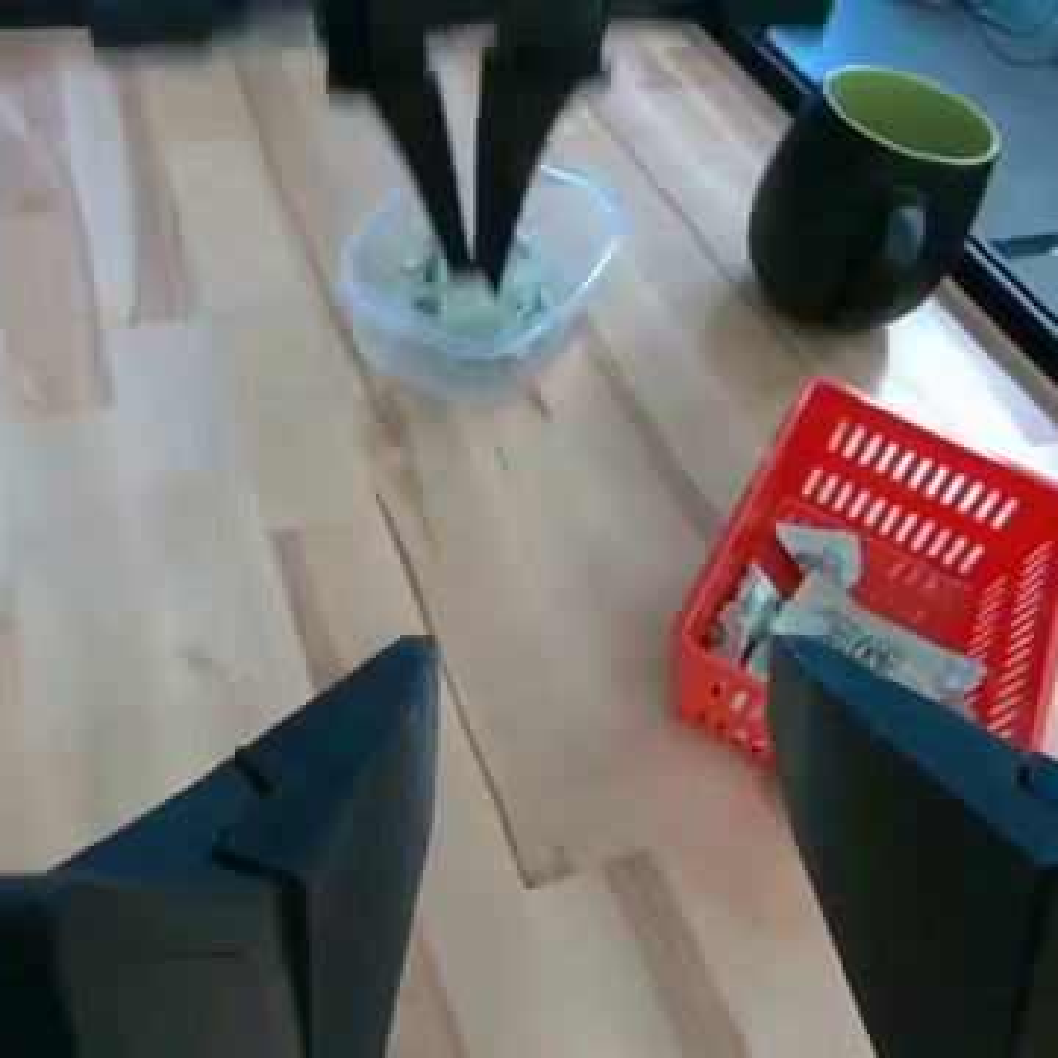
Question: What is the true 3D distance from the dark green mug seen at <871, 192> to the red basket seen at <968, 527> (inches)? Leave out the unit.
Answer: 6.1

